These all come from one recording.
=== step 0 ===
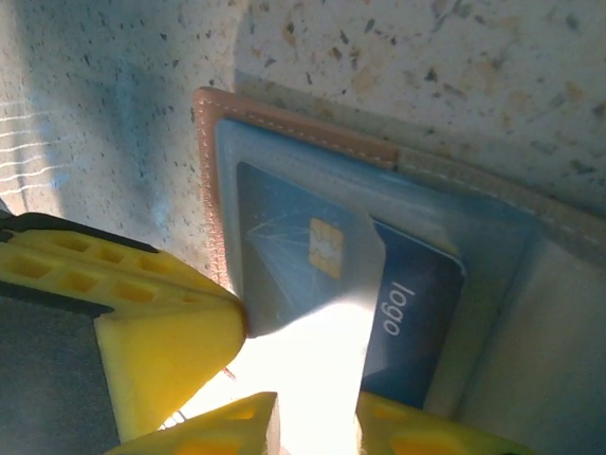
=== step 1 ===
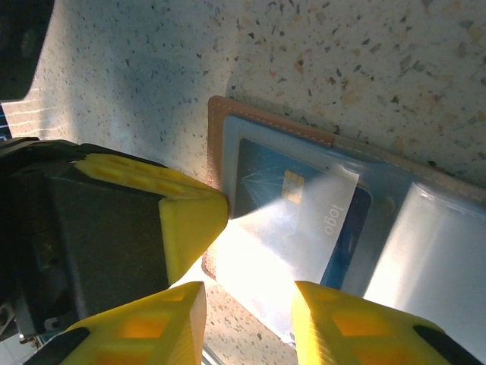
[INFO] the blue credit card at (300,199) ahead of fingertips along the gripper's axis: 2.5 centimetres
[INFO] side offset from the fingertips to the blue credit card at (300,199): 1.9 centimetres right
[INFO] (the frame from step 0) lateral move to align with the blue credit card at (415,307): 1.8 centimetres right
